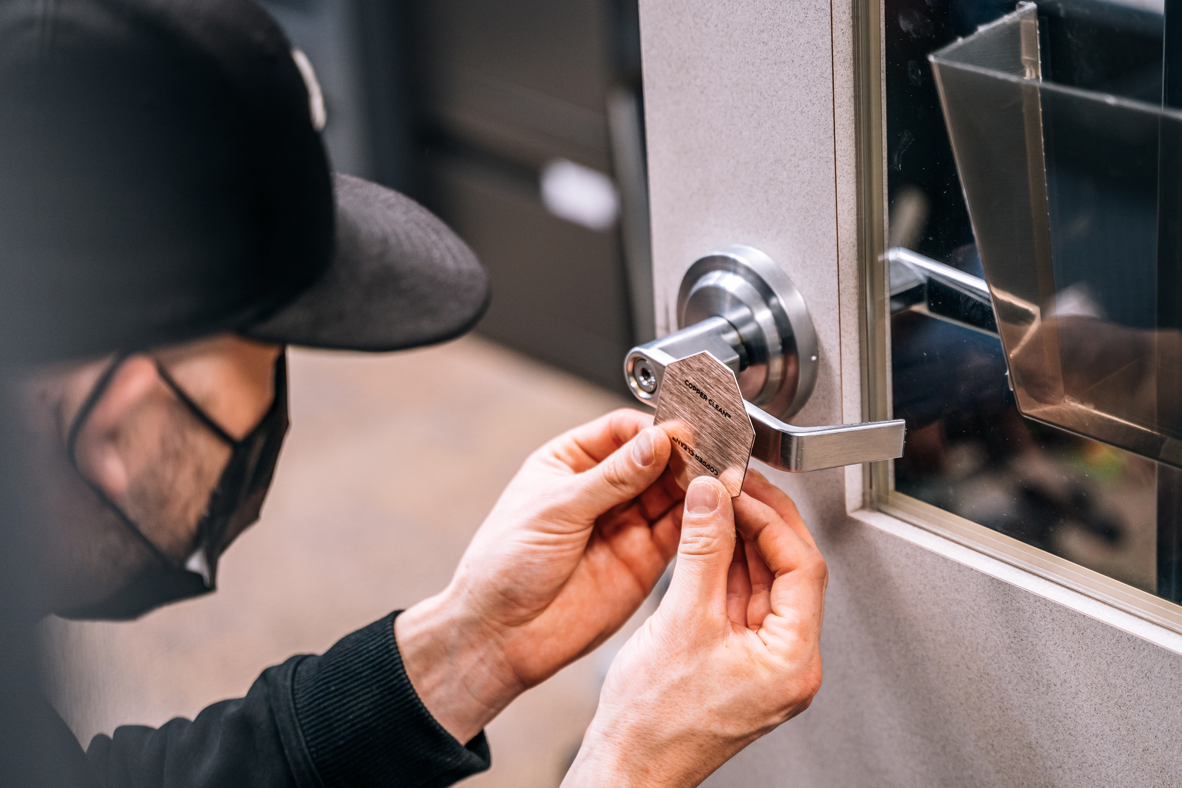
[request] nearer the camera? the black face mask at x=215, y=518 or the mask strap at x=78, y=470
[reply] the mask strap
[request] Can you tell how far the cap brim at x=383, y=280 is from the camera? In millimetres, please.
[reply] around 733 mm
